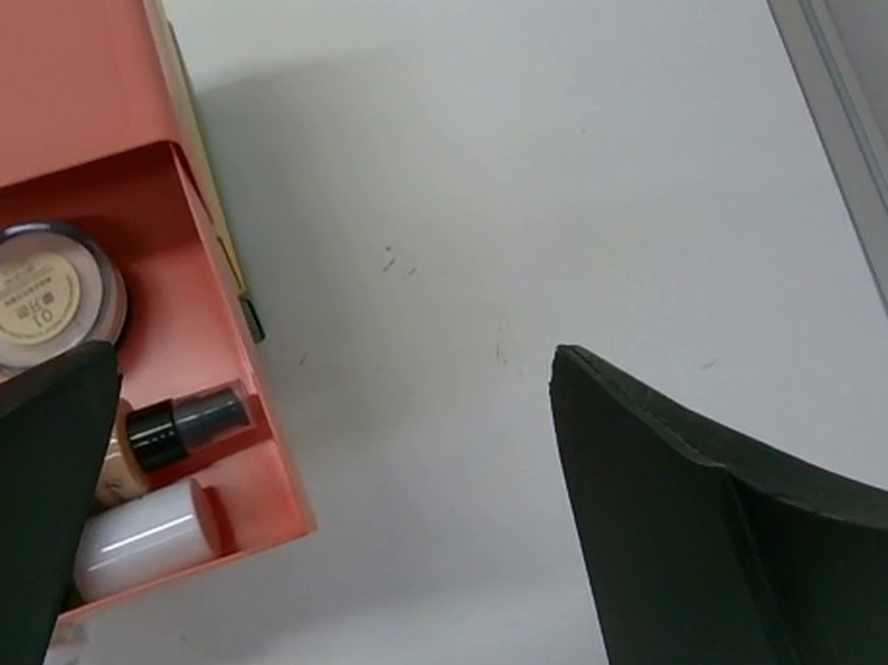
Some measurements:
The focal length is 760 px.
If the gripper moved right, as seen from its wrist camera, would that carry it toward the round powder jar?
=> no
Does a band rising from the image's bottom edge touch the white tube before it touches the round powder jar?
=> yes
To get the round powder jar more centred, should the arm rotate the camera a bit right?
=> no
